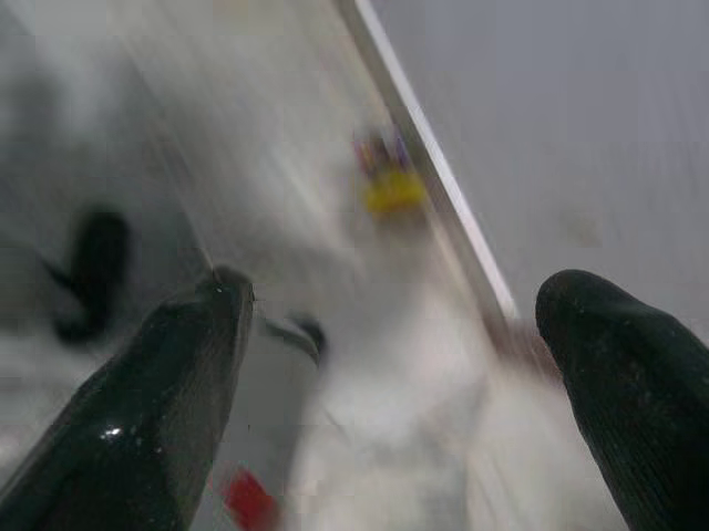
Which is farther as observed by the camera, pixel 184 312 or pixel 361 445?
pixel 361 445

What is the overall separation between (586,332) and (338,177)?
1.869ft

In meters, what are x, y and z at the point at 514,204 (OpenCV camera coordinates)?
(0.154, -0.051, 0.430)

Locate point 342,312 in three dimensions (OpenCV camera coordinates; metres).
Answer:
(-0.016, 0.077, 0.631)

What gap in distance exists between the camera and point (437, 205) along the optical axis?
60.4 centimetres

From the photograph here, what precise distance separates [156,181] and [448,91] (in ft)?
1.33

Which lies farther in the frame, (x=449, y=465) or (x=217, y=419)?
(x=449, y=465)

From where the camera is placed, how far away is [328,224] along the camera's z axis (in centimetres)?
63.1

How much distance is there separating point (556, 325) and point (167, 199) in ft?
2.00

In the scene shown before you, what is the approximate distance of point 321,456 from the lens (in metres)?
0.62

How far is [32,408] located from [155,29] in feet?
1.79

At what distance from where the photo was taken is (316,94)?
24.95 inches

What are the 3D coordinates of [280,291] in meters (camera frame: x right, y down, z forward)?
(-0.102, 0.048, 0.628)

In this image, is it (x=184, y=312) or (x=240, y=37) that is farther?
(x=240, y=37)

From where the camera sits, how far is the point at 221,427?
0.09 m

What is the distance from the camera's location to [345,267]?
63.1cm

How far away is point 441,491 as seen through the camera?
631 mm

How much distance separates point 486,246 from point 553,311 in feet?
1.53

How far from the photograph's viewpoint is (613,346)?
0.07 meters

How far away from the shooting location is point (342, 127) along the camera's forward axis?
633 millimetres

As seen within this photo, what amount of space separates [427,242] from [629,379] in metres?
0.57
